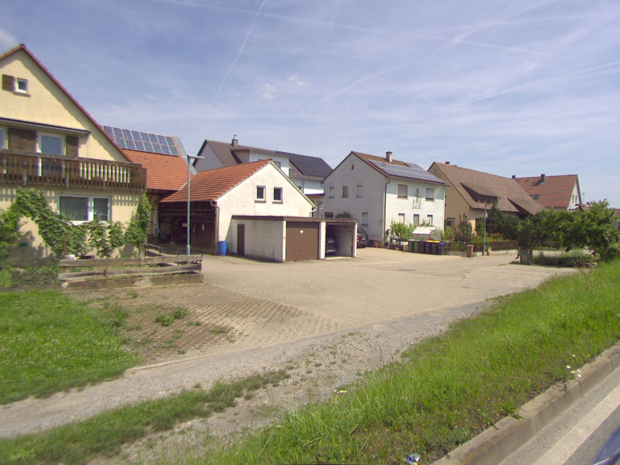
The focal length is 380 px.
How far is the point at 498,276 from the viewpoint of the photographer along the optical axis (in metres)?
16.2

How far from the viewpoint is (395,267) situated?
20.6 meters

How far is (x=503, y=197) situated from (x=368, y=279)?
47.3 meters

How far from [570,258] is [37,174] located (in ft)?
92.0

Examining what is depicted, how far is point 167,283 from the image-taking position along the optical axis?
1266cm

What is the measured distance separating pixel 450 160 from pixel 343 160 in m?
20.3

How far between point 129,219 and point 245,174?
975 centimetres

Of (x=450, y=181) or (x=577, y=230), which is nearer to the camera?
(x=577, y=230)

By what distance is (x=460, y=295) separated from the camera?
1121cm

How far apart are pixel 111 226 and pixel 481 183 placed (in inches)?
1934

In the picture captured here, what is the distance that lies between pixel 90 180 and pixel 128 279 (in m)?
9.85

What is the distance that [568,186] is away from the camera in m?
68.4

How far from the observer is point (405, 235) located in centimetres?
3458

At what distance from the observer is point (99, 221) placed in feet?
57.0

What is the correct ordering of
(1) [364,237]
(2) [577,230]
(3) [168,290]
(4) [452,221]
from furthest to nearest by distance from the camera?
(4) [452,221]
(1) [364,237]
(2) [577,230]
(3) [168,290]

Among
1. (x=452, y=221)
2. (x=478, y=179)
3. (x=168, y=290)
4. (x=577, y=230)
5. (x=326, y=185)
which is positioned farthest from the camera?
(x=478, y=179)

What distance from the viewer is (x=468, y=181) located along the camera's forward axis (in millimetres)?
51046

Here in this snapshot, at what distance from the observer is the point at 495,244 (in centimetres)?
3234

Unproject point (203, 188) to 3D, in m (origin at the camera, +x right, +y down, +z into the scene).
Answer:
(-8.06, -3.25, 29.62)

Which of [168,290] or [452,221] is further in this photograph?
[452,221]

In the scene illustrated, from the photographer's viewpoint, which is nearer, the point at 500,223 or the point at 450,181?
the point at 500,223

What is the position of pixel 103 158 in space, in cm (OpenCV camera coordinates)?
(-1029, -357, 1971)

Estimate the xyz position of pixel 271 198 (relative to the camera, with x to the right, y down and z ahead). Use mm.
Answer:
(-2781, -2353, 28053)
